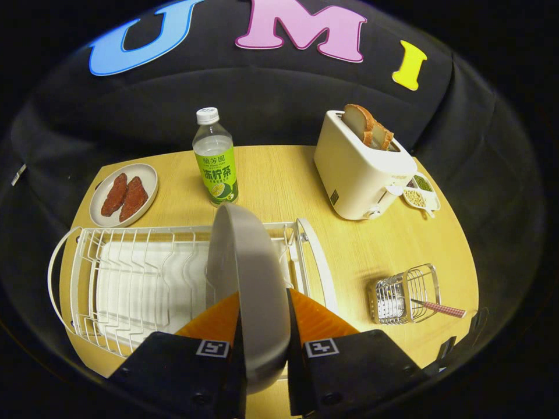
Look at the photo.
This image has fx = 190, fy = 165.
What distance is the bottle near (215,163) from the camera at in cm?
25.5 centimetres.
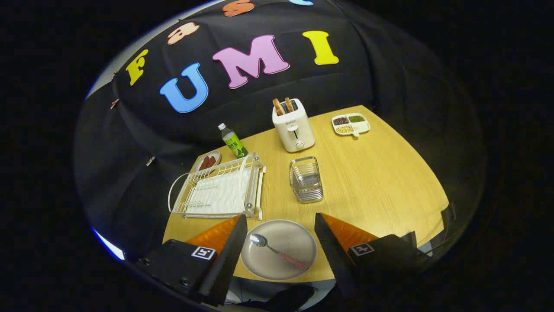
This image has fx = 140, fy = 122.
What distance is the plate near (294,236) from the camera at in cm?
29.4 centimetres.
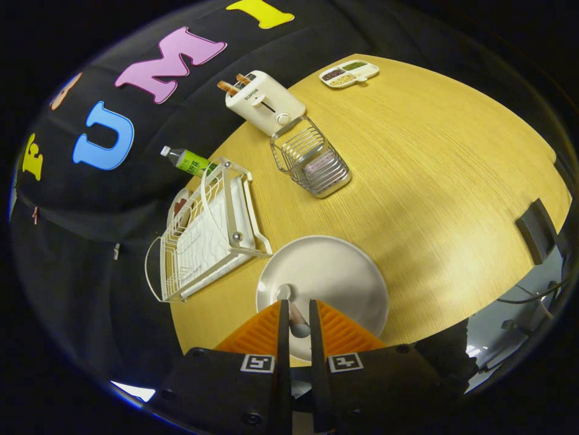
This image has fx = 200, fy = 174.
What distance is the point at (339,166) from the camera at in cm?
23.9 centimetres.
